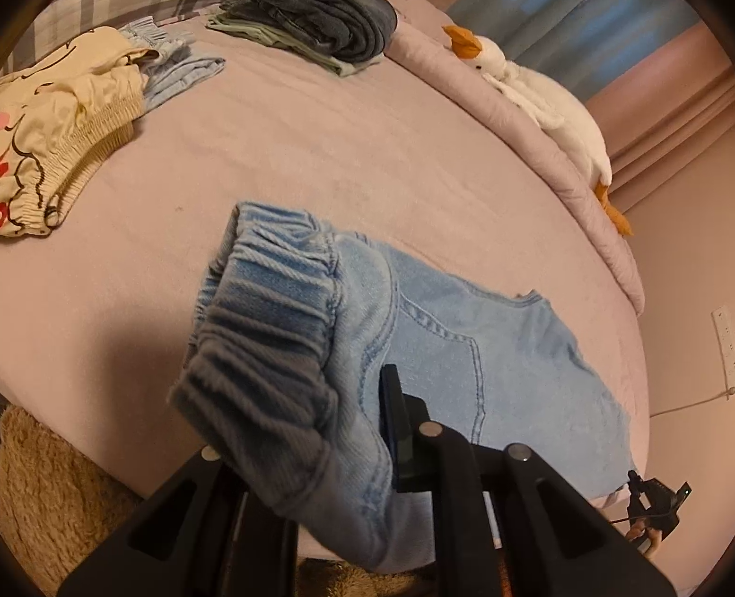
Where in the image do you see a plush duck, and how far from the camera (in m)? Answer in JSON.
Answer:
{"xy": [536, 94], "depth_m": 0.569}

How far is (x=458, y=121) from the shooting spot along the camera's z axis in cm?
42.8

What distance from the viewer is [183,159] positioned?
0.498ft

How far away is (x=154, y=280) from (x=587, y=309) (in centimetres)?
58.1

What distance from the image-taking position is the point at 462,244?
0.261 m

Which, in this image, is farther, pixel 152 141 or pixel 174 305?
pixel 152 141

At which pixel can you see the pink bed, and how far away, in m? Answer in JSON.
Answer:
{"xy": [318, 147], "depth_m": 0.218}

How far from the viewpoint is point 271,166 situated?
186 mm

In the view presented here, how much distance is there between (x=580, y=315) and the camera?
0.379 metres

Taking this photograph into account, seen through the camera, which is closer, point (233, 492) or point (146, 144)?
point (233, 492)

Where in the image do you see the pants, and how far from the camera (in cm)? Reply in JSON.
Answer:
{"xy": [460, 349], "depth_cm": 19.9}

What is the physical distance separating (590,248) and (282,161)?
2.586 ft

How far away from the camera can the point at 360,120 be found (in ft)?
0.882

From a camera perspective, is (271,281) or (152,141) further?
(152,141)

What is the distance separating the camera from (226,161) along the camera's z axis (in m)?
0.168

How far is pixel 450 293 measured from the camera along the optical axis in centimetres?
20.9

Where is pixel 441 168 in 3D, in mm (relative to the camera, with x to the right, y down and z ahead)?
(86, -151, 306)

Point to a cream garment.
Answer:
[58,132]

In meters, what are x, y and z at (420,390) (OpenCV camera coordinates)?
(0.033, 0.057, 0.171)

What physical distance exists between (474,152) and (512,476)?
0.451 meters

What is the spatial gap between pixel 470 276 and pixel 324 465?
0.220 meters
